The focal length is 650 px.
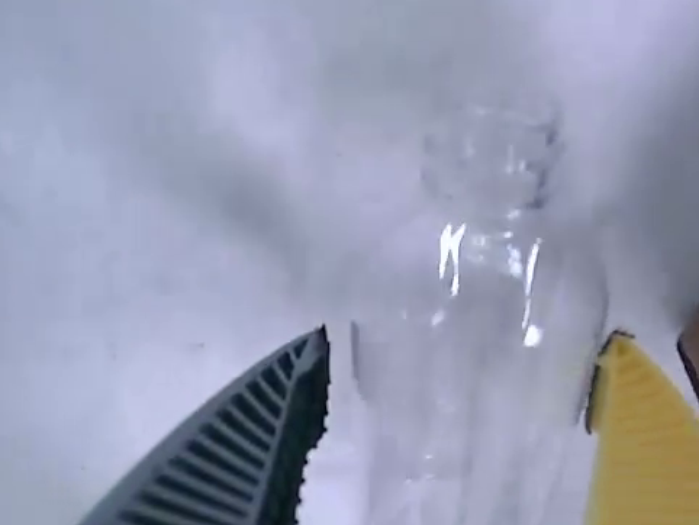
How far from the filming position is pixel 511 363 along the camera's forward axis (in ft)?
0.459

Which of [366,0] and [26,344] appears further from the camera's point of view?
[26,344]

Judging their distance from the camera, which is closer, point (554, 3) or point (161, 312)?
point (554, 3)

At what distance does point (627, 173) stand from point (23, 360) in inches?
5.36

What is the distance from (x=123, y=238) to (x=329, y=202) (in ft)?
0.136

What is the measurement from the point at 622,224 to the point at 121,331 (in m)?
0.107

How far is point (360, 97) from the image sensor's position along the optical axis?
112 mm

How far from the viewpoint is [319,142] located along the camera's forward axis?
0.117 m

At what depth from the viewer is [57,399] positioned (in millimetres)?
162

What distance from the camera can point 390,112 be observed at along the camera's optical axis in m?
0.114

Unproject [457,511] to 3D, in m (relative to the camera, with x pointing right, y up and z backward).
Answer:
(0.027, -0.063, -0.165)

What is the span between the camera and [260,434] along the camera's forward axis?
0.330 ft

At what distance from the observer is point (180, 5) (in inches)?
4.16

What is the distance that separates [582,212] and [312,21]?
6.1 centimetres

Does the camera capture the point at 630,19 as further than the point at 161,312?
No

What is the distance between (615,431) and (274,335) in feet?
0.243

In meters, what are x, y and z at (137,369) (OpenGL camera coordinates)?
(-0.048, -0.024, -0.153)

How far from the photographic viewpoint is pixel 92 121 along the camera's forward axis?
0.117m

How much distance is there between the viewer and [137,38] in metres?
0.109

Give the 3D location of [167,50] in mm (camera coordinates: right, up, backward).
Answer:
(-30, 35, -110)

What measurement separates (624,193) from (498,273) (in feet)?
0.092
